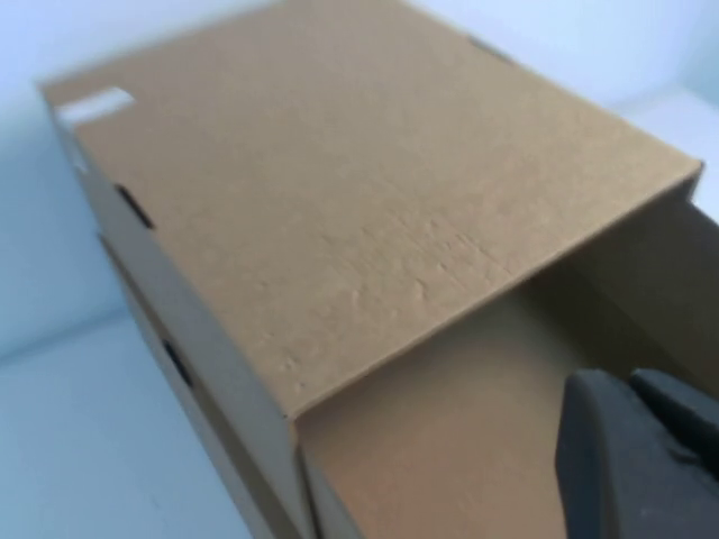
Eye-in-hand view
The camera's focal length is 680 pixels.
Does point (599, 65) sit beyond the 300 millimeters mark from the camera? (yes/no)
yes
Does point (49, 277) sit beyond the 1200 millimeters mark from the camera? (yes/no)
no
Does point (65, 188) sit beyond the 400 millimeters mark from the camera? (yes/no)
yes
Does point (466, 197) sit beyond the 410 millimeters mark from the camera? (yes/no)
no
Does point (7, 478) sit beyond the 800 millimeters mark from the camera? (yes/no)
no
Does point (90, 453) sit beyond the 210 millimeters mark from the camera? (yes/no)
yes
